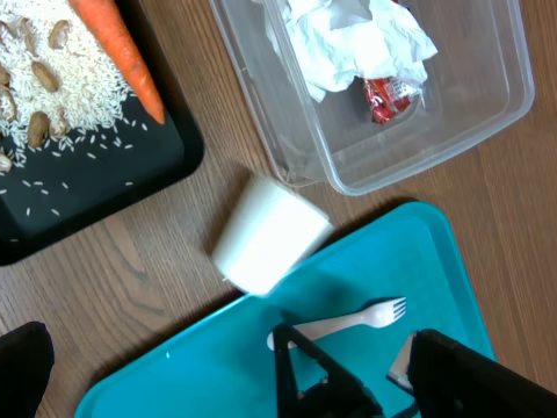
[INFO] the white cup lateral side vs the fingertips: right
[INFO] alignment offset from the gripper axis to the teal tray located at column 203, row 376 (cm; positive means right and down): [-2.7, +22.8]
[INFO] the black tray located at column 113, row 180 horizontal side vs hand: left
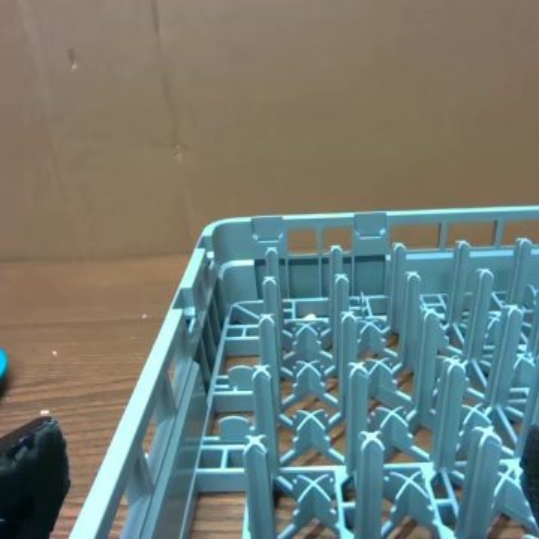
[INFO] the grey dish rack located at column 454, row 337 lateral side vs the fingertips: right
